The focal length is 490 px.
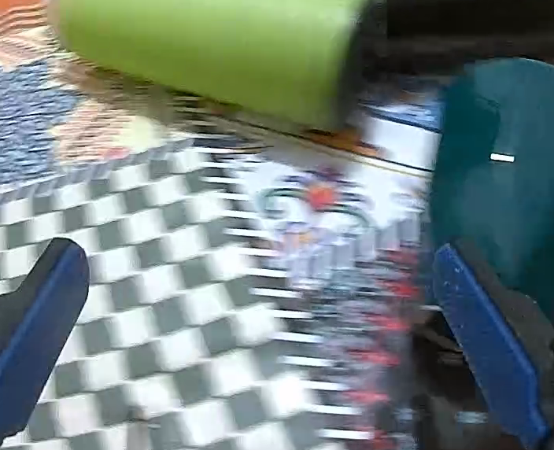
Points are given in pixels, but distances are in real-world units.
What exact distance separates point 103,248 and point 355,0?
150 mm

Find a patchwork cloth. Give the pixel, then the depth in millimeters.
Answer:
(184,236), 199 millimeters

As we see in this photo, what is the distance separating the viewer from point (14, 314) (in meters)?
0.08

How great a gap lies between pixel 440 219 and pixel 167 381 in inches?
4.24

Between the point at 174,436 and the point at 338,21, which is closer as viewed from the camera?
the point at 174,436

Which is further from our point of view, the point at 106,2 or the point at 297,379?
the point at 106,2

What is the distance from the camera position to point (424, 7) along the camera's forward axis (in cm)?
20.9

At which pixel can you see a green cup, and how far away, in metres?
[214,46], 0.200 metres

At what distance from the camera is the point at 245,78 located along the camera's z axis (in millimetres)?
202

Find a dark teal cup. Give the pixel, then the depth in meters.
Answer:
[515,173], 0.132 meters

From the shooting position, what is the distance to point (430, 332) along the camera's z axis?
17.1 cm

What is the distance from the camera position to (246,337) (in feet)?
0.57

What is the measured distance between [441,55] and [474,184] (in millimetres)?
124

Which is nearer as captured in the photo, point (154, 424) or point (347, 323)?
point (154, 424)

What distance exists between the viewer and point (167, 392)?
0.531 ft

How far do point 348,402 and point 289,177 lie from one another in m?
0.10

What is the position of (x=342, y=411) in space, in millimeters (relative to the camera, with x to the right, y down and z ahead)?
(22, 65, 157)

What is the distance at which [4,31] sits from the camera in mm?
591

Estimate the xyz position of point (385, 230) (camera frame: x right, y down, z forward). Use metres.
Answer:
(0.045, 0.003, 0.198)

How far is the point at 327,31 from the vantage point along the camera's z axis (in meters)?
0.18

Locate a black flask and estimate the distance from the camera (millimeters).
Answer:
(498, 16), 216 millimeters
